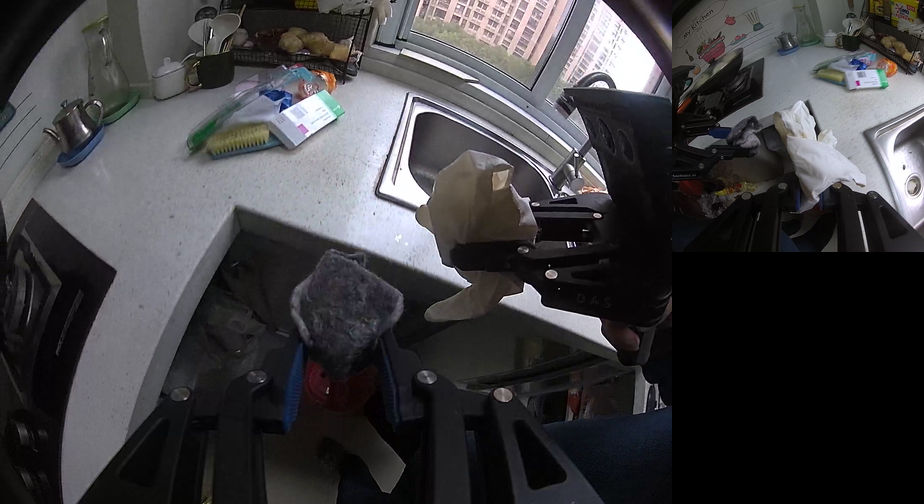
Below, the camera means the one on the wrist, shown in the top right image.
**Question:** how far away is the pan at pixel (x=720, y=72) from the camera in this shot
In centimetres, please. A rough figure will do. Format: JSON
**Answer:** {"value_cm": 32}

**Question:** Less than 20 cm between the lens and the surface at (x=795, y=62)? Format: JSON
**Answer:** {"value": false}

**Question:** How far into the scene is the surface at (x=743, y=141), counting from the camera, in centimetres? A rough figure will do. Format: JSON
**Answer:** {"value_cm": 14}

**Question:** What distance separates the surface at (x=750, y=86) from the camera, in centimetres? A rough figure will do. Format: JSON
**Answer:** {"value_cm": 45}

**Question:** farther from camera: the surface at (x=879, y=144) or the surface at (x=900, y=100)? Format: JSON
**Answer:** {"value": "surface at (x=900, y=100)"}

